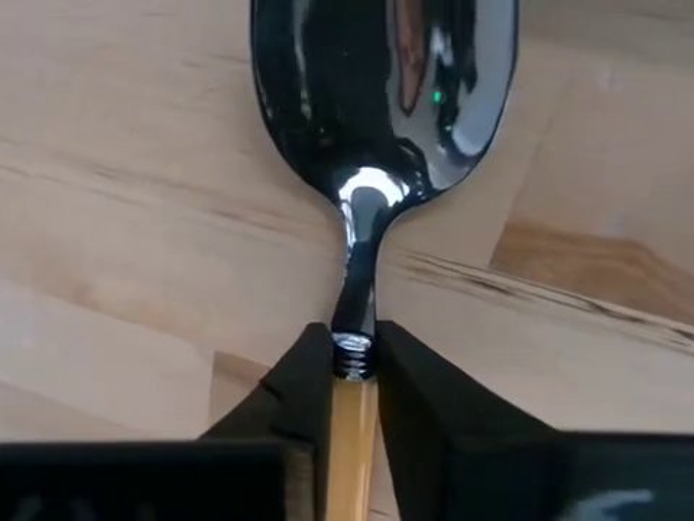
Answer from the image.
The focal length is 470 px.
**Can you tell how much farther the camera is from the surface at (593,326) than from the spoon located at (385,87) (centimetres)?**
2.1 centimetres.

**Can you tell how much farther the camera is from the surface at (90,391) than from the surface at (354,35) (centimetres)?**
5.6 centimetres.

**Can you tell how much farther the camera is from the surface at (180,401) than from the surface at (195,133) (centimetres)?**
3.6 centimetres.

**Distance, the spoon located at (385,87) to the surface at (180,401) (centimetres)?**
9.8 centimetres.

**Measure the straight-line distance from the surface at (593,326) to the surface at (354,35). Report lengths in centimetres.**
7.1 centimetres.

